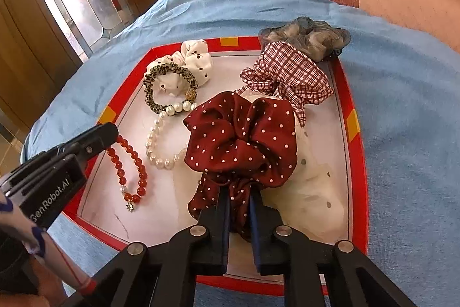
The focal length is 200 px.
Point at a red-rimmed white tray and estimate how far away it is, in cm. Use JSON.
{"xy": [357, 175], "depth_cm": 12.8}
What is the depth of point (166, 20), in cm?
44.3
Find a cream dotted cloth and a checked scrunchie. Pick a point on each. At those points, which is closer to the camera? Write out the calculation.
Cream dotted cloth: at (311, 185), depth ≈ 11.2 cm
Checked scrunchie: at (288, 76), depth ≈ 15.2 cm
Comparison: 11.2 < 15.2
Closer to the camera: cream dotted cloth
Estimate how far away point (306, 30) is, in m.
0.187
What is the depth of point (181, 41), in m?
0.339
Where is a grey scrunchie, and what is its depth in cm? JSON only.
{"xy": [305, 35], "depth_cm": 16.4}
